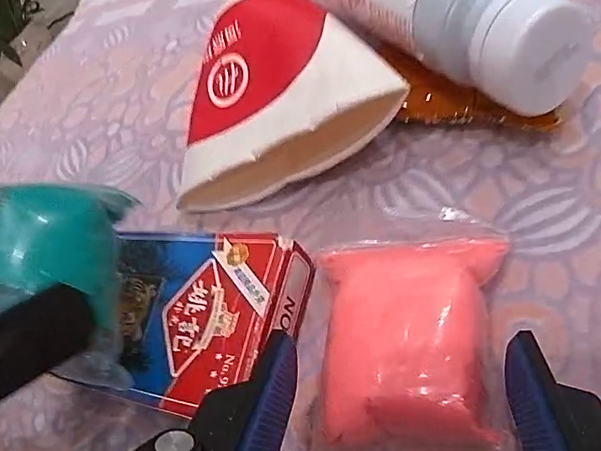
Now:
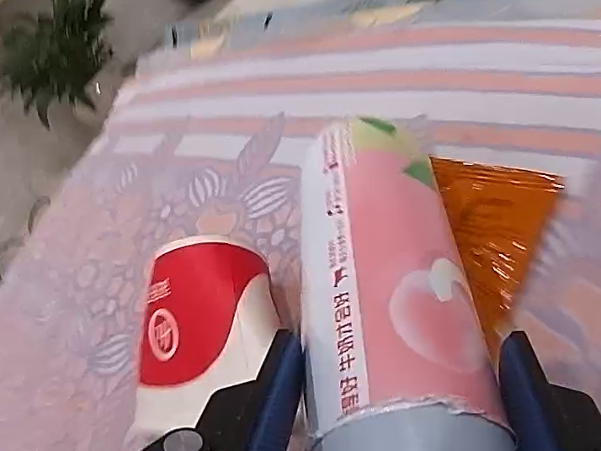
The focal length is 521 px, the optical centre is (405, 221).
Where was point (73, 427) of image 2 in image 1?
hidden
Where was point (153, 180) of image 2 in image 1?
[149, 30]
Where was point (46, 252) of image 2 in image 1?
[19, 118]
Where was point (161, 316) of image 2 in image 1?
[215, 66]
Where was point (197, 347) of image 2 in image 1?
[267, 75]
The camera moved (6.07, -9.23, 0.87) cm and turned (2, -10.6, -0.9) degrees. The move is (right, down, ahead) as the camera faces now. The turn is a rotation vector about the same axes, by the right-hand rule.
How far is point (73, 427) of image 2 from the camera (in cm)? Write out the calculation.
Same point in image 1: hidden, so can't triangulate
Depth ≈ 21.9 cm
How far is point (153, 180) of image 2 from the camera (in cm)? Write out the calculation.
Same point in image 1: (149, 30)
Lens distortion: too large to triangulate
Depth ≈ 32.6 cm
